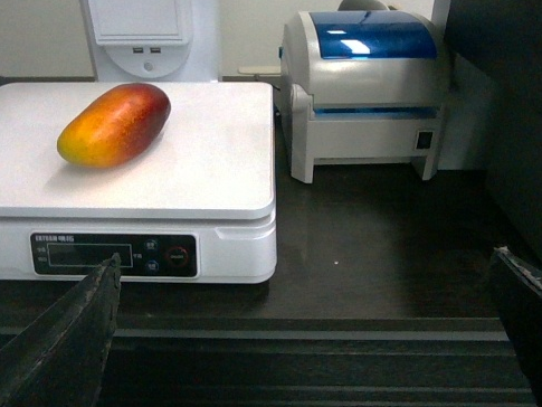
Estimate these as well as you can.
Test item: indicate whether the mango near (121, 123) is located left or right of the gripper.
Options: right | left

left

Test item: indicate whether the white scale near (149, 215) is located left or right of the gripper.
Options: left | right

left

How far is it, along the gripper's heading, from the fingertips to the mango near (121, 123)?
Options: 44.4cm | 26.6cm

26.6cm

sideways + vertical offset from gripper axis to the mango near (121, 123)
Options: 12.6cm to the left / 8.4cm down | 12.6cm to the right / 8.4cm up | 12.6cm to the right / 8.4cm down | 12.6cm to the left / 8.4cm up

12.6cm to the left / 8.4cm down

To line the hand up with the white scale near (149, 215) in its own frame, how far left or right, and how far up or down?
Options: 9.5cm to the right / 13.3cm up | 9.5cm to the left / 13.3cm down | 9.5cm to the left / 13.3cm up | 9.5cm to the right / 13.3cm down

9.5cm to the left / 13.3cm down

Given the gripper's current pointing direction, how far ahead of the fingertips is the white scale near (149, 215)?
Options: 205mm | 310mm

205mm

